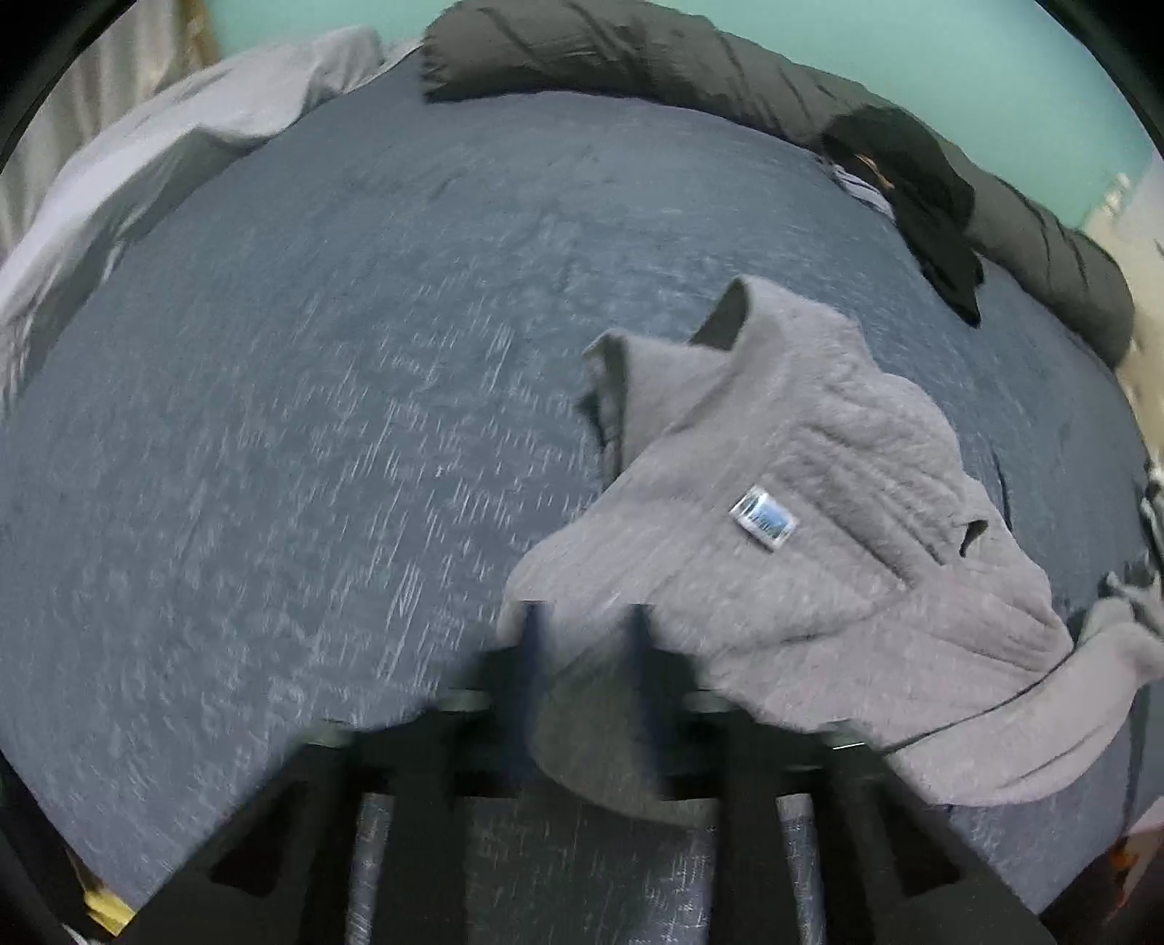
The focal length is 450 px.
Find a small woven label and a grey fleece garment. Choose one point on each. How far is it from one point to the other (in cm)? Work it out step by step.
Small woven label: at (762, 518), depth ~ 15.1 cm
Grey fleece garment: at (801, 451), depth ~ 14.8 cm
Difference in the image plane ~ 2.8 cm
Depth difference = 15.1 - 14.8 = 0.3 cm
Distance = sqrt(difference in the image plane**2 + depth difference**2) = sqrt(2.8**2 + 0.3**2) = 2.8 cm
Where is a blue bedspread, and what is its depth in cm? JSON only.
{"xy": [292, 437], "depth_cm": 20.0}
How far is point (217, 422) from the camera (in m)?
0.195
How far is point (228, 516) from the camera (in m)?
0.175
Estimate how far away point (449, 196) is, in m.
0.321
